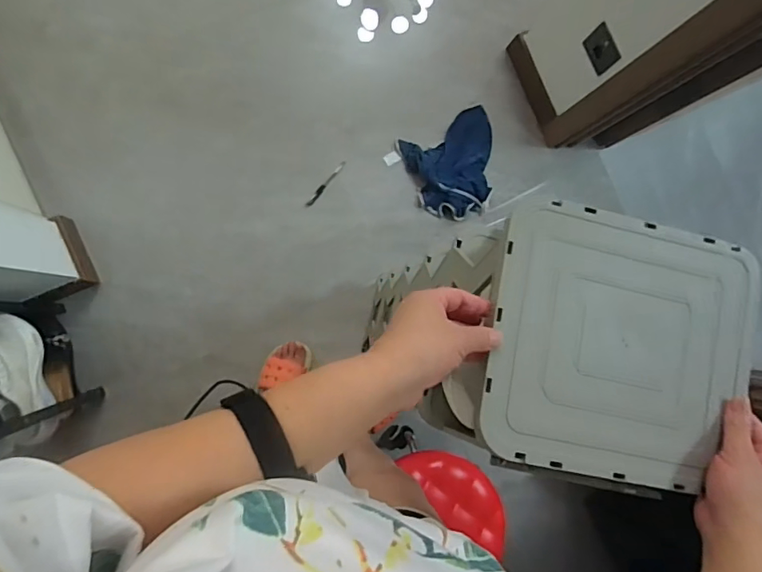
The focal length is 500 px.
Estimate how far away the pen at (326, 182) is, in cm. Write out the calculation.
Edges: (344, 161), (306, 207)
Physical size parallel to the image plane ≈ 15.0 cm
Size in the image = √((344 − 306)² + (207 − 161)²) = 60 px
Distance from the camera = focal length × physical size / size in the image = 500 × 15.0 / 60 = 125.0 cm
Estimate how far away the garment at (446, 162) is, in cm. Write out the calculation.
Edges: (447, 129), (481, 211)
Physical size parallel to the image plane ≈ 22.8 cm
Size in the image = √((481 − 447)² + (211 − 129)²) = 89 px
Distance from the camera = focal length × physical size / size in the image = 500 × 22.8 / 89 = 128.1 cm
